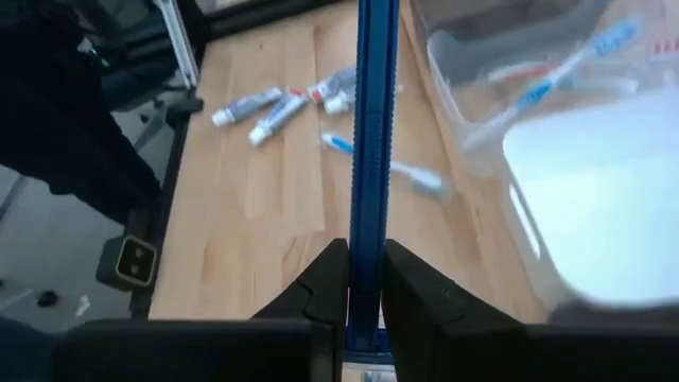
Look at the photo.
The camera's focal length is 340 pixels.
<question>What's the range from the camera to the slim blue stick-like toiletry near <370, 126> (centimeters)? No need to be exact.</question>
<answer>around 9 cm</answer>
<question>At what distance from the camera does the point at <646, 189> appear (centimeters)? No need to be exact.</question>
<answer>around 21 cm</answer>
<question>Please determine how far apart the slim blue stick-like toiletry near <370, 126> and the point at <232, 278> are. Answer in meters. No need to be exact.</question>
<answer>around 0.30 m</answer>
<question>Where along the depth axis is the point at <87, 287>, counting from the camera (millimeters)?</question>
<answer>around 1369 mm</answer>
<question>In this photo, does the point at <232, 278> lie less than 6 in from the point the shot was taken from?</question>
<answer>no</answer>
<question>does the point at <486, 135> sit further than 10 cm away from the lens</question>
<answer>yes</answer>
